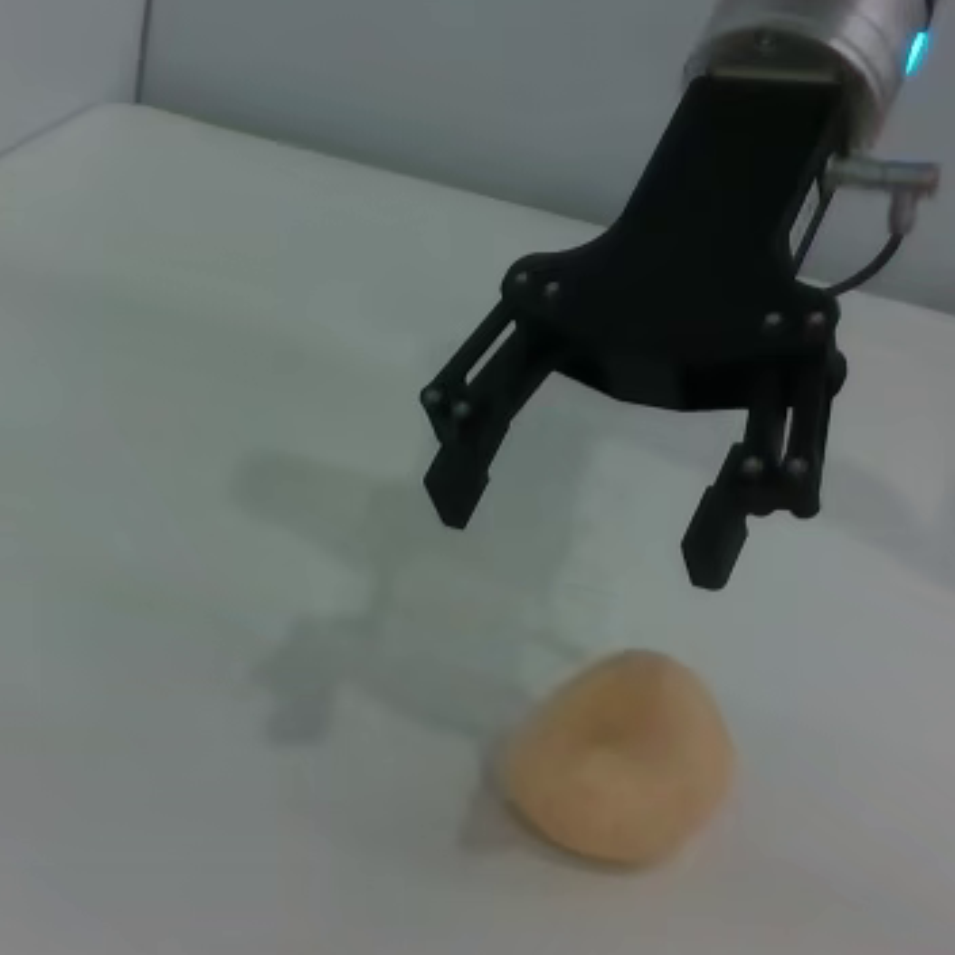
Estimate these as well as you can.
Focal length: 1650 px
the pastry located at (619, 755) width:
6 centimetres.
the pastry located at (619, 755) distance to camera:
47 centimetres.
